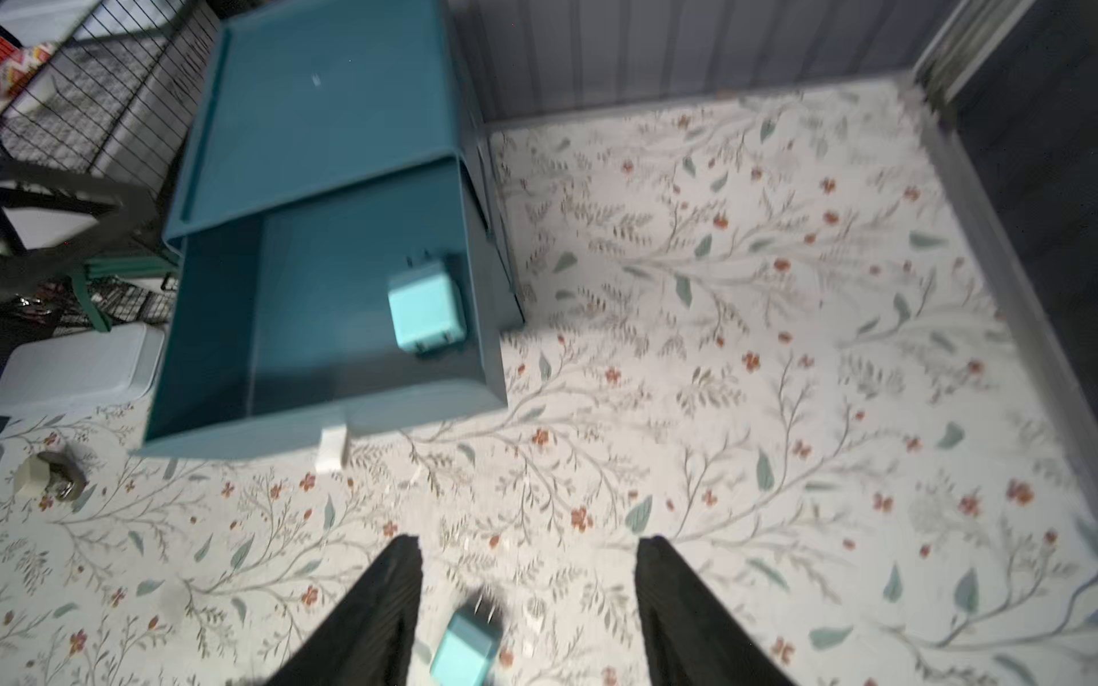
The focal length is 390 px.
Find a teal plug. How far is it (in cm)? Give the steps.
Location: (463, 658)
Edges: (444, 634), (494, 656)
Apparent span = sqrt((494 - 444)^2 + (656 - 634)^2) = 55 px
Physical span: about 4.2 cm
Depth = focal length * physical span / apparent span = 390 * 4.2 / 55 = 29.8 cm
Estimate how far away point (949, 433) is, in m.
0.315
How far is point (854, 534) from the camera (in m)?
0.301
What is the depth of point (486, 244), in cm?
25.0
